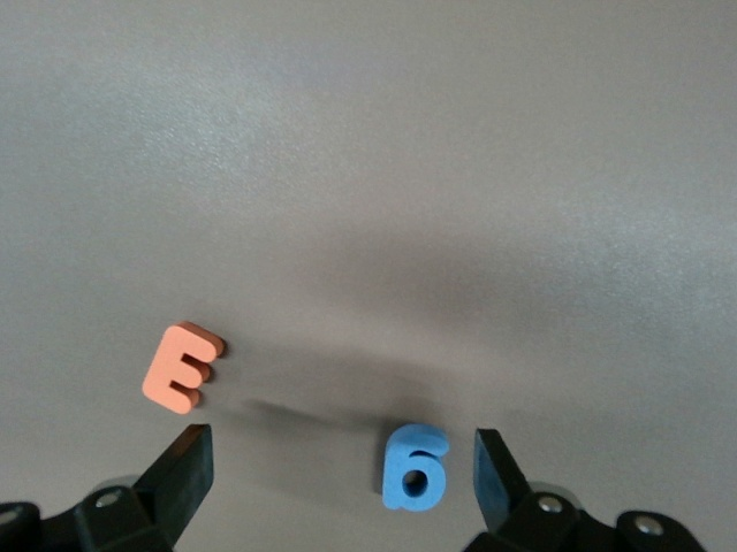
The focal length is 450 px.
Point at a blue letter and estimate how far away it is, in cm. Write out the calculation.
Pixel: (416, 447)
Opposite edges: (411, 511), (419, 425)
Span in the image = √((419 − 411)² + (511 − 425)²) = 86 px
True span ≈ 3.4 cm
Distance from the camera = focal length × true span ÷ span in the image = 450 × 3.4 ÷ 86 = 17.8 cm
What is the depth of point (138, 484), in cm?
11.7
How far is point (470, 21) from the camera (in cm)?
15.0
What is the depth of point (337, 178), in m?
0.160
